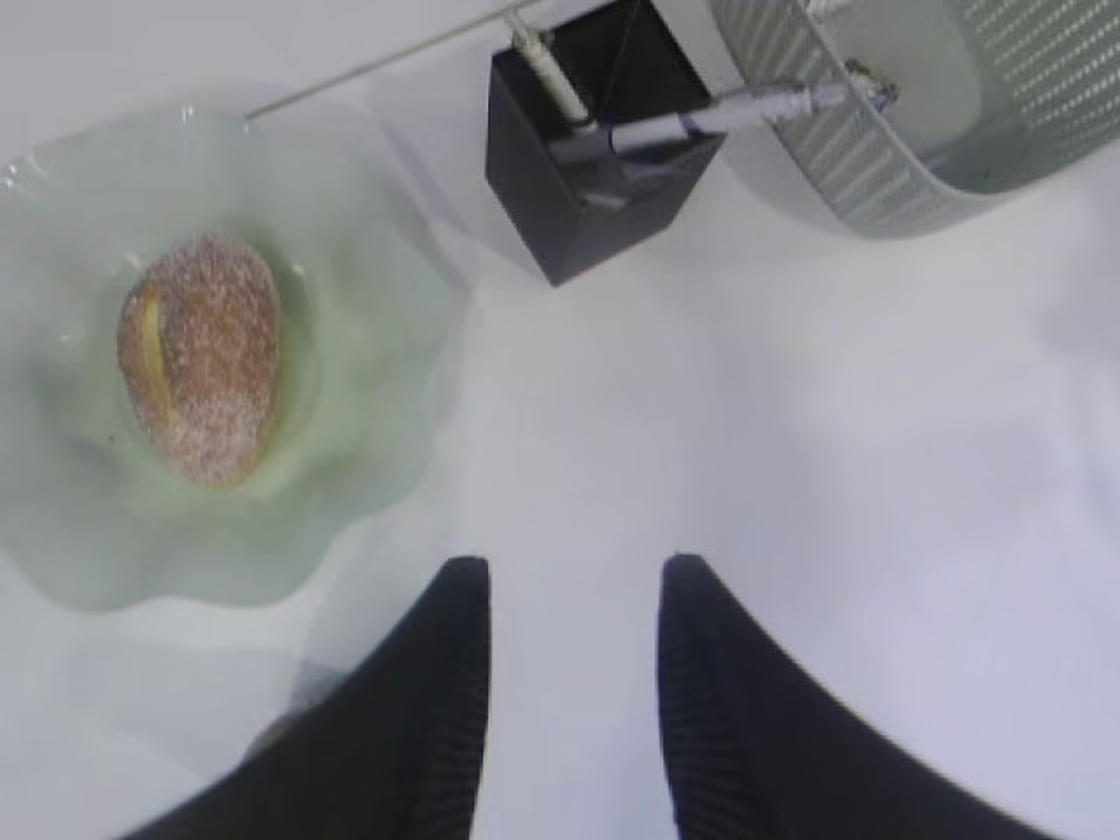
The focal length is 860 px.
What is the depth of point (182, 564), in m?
0.356
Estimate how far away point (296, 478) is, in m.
0.402
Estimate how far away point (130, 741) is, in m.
0.379
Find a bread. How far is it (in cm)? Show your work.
Pixel: (200, 319)
Edges: (198, 238), (198, 482)
Size in the image = 482 - 238 = 244 px
Real size ≈ 10.4 cm
Depth = focal length × real size / size in the image = 860 × 10.4 / 244 = 36.7 cm
